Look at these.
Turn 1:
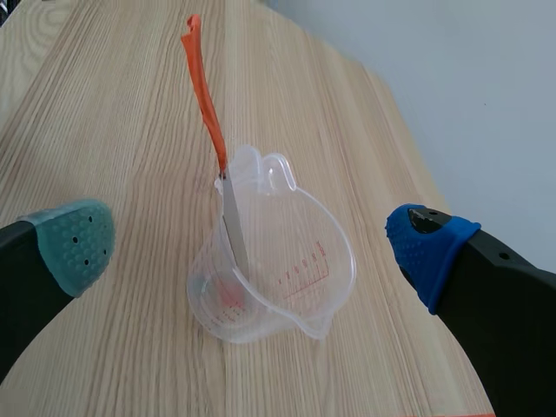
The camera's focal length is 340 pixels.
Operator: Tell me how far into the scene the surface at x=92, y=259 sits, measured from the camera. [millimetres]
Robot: approximately 96 mm
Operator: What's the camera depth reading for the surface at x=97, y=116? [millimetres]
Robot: approximately 285 mm
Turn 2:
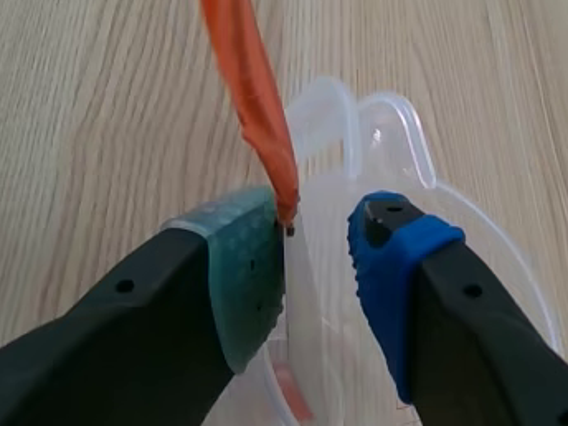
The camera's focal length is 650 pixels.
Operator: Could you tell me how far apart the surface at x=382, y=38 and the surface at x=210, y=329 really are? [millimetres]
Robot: approximately 275 mm
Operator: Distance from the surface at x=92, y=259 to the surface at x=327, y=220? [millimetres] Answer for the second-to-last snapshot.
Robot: approximately 161 mm
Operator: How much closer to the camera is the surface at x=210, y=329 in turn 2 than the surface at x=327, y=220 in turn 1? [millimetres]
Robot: 133 mm
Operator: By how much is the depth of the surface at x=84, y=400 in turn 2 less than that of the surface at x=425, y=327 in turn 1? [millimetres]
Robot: 288 mm
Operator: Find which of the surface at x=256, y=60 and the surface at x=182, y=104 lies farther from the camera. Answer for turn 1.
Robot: the surface at x=256, y=60
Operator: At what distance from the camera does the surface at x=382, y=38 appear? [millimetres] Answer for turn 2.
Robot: approximately 342 mm
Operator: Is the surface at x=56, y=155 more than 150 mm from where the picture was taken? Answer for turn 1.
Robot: yes
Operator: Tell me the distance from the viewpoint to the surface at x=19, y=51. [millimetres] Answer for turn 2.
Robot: approximately 251 mm
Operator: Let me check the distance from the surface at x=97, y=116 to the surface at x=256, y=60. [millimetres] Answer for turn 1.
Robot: approximately 272 mm
